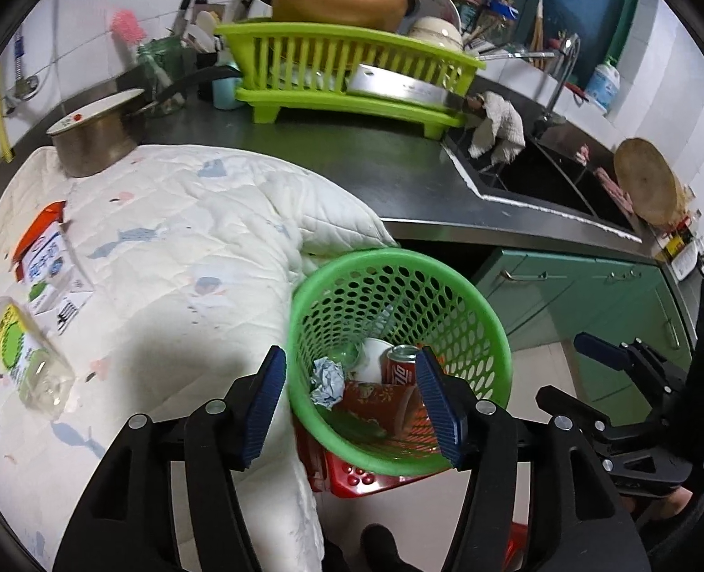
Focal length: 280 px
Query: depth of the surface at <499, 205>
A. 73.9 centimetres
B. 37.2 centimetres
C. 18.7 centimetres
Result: B. 37.2 centimetres
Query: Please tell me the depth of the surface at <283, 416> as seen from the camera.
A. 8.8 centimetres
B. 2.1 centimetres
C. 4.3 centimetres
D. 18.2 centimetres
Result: D. 18.2 centimetres
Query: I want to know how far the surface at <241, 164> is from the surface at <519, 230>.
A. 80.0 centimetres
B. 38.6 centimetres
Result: B. 38.6 centimetres
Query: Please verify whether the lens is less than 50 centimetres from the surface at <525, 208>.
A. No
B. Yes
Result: B. Yes
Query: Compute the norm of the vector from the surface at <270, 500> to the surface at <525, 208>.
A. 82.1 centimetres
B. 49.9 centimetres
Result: B. 49.9 centimetres
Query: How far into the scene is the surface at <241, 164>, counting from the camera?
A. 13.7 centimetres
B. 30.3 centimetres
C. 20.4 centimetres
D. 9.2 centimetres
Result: B. 30.3 centimetres
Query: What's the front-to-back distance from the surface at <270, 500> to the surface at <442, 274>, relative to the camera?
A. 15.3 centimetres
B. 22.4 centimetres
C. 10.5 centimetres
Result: B. 22.4 centimetres
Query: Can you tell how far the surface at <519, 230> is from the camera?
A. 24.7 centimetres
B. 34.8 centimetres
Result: B. 34.8 centimetres
